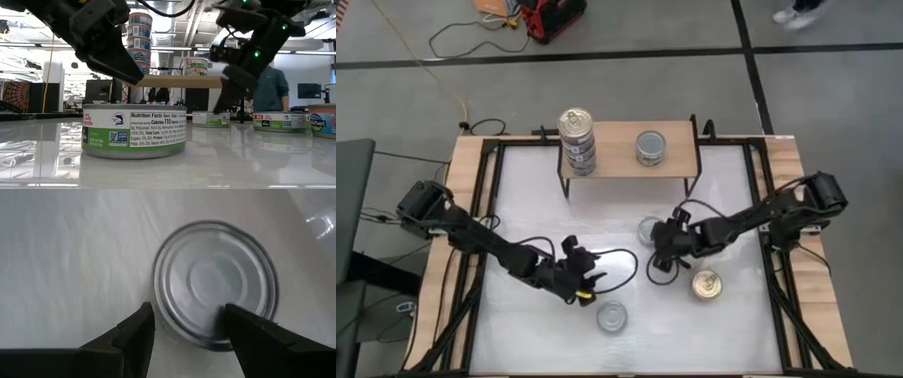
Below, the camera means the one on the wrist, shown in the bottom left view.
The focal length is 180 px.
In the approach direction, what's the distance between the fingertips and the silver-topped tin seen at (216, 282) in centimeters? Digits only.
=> 1.4
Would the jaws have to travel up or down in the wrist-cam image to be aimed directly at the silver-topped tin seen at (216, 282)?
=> up
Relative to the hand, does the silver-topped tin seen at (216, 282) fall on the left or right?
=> right
